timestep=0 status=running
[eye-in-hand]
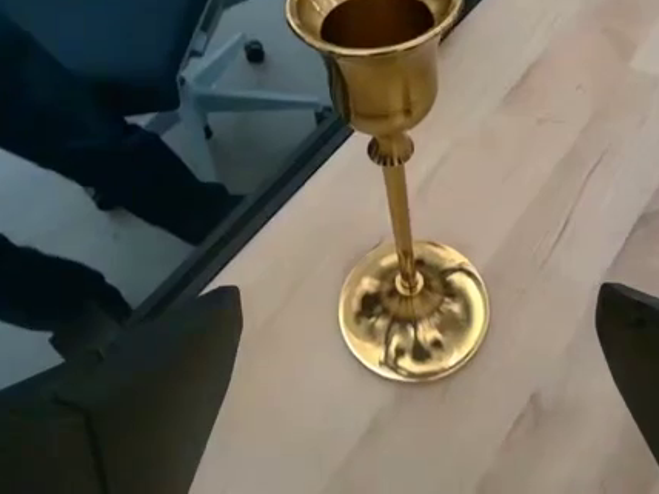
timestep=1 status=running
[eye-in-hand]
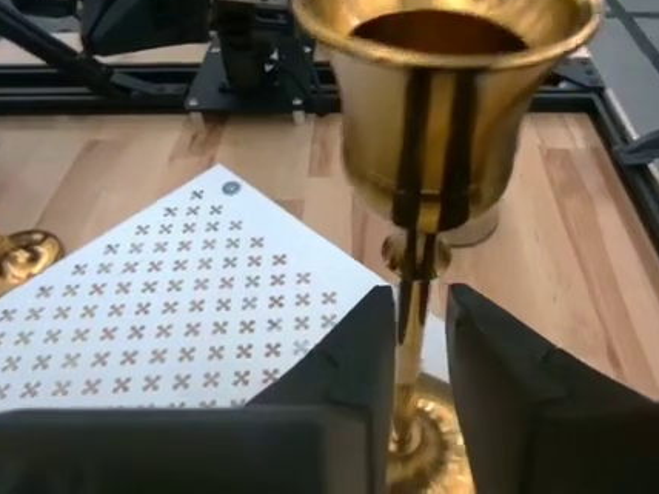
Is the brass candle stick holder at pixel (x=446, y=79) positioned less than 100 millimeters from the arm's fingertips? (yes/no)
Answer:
yes
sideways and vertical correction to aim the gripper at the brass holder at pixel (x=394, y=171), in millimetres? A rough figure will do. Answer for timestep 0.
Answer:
Go 5 millimeters to the left and 21 millimeters up.
